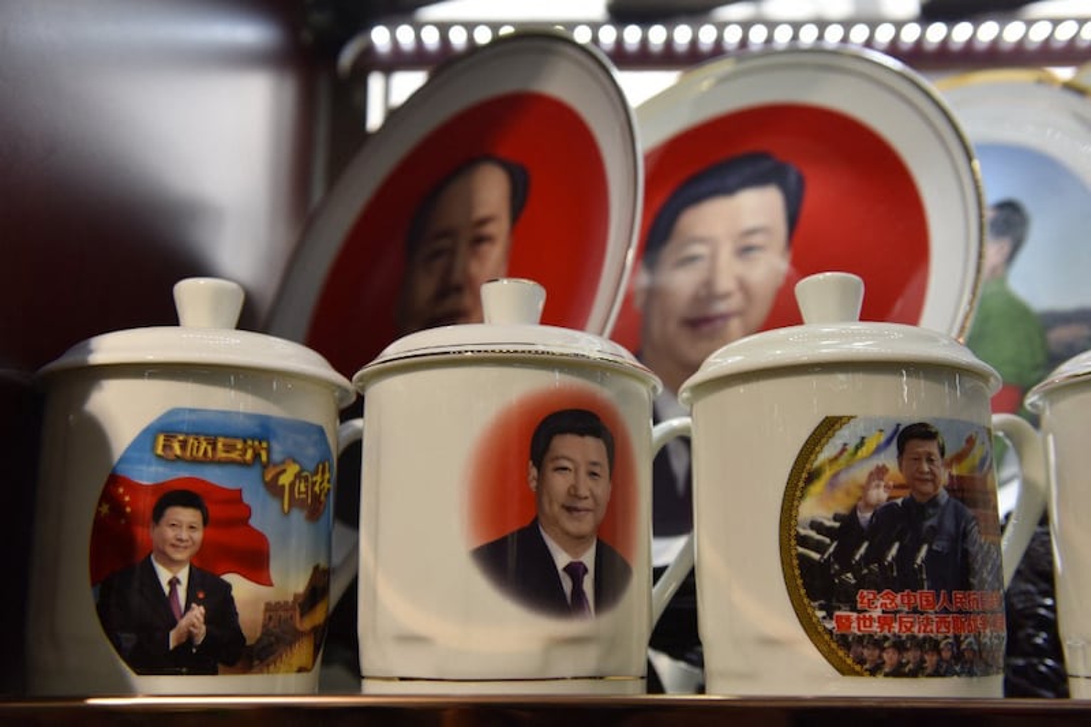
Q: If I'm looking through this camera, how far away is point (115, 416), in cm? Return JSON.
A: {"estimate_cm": 56}
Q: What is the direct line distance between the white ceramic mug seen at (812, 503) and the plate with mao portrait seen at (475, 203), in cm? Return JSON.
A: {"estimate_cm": 25}
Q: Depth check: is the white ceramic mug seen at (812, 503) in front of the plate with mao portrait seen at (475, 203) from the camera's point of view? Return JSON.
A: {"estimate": true}
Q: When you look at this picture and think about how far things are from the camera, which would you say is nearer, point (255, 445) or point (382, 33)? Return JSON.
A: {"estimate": "point (255, 445)"}
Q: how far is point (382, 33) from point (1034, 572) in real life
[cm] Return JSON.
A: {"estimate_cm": 38}
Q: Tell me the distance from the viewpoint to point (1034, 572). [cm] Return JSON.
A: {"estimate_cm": 66}
